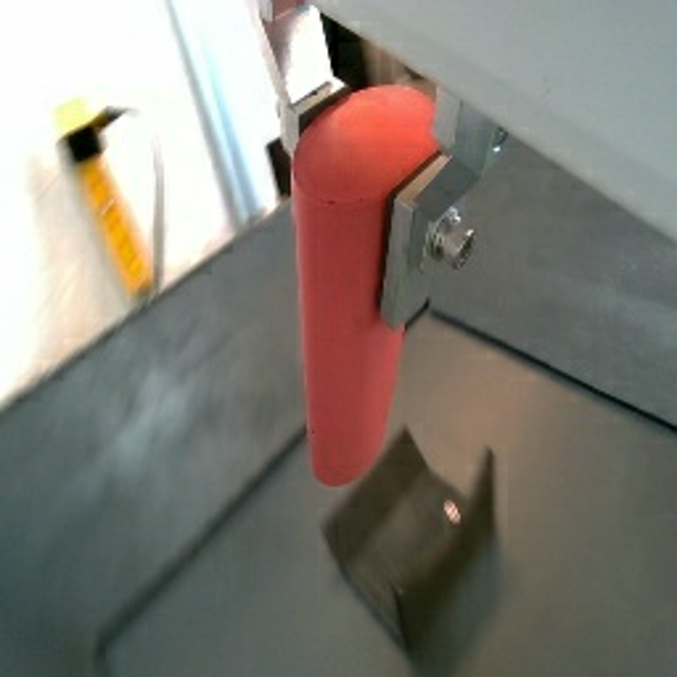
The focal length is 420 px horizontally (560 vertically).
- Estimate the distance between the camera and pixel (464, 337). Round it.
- Approximately 0.55 m.
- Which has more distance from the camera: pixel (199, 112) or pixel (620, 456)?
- Pixel (199, 112).
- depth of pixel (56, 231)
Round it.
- Approximately 0.50 m.
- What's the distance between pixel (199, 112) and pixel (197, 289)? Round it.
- Approximately 0.19 m.
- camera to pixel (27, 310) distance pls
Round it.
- Approximately 0.50 m.
